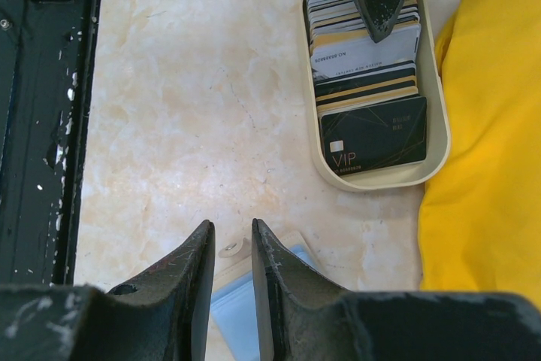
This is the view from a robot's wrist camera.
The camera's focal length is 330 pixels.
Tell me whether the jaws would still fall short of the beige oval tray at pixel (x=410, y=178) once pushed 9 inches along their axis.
No
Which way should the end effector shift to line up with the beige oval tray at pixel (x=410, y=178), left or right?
Right
